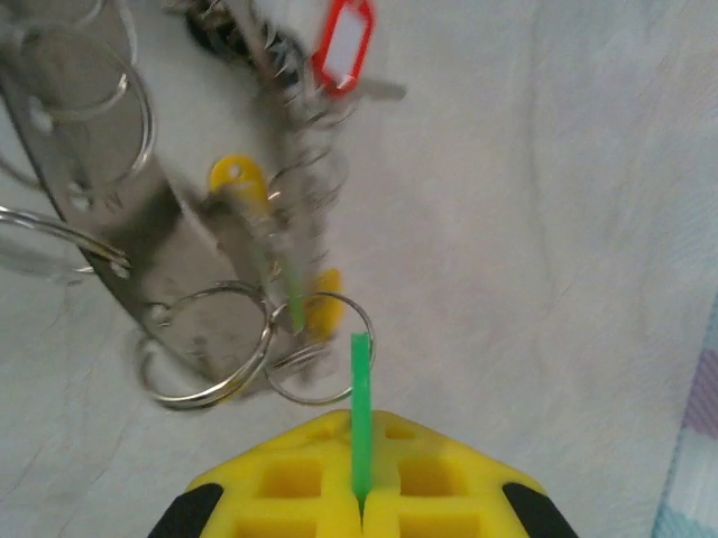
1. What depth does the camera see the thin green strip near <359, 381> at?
Approx. 6.5cm.
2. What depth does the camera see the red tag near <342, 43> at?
Approx. 19.2cm.
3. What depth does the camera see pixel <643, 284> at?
Approx. 36.1cm.
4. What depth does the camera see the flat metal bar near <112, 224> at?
Approx. 15.5cm.
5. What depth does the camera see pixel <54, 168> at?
Approx. 14.3cm.
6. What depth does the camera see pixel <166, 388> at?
Approx. 17.6cm.
